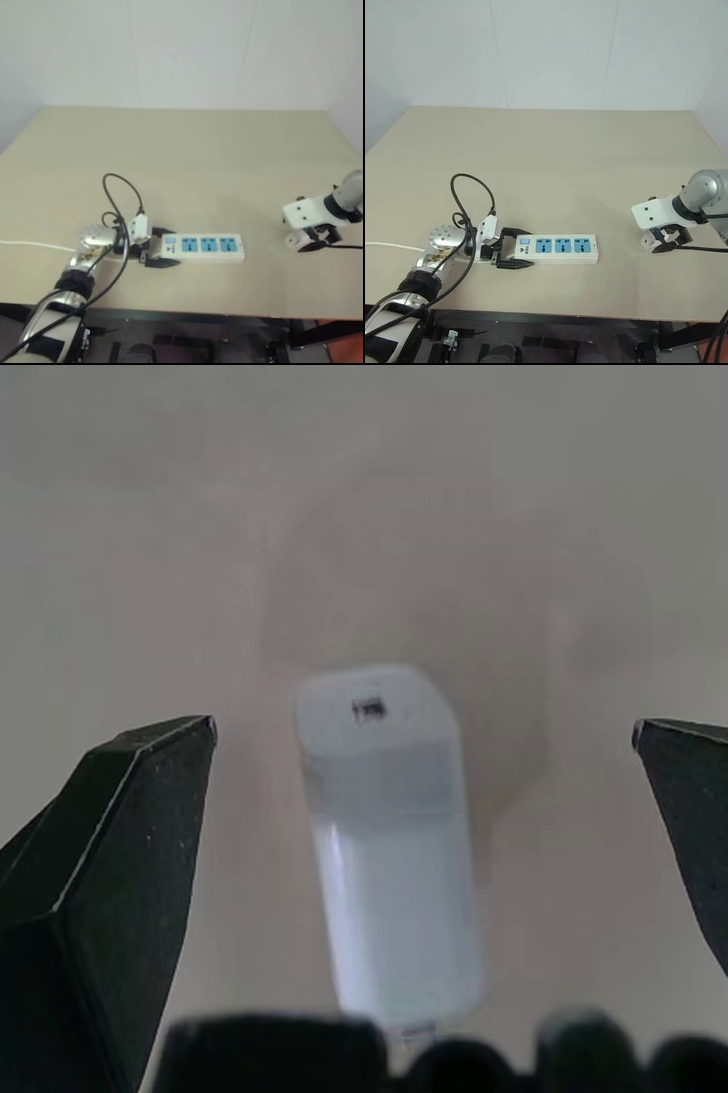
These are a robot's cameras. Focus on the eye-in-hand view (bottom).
Could a parallel gripper set to 59 millimeters close around the white charger @ (385, 840)? Yes or no?
Yes.
Depth reading at the white charger @ (385, 840)? I need it in mm. Leave out the unit.
108
Please estimate the real-world length of the white charger @ (385, 840), taking its longest visible dimension. I need it in mm. Leave out the unit.
60
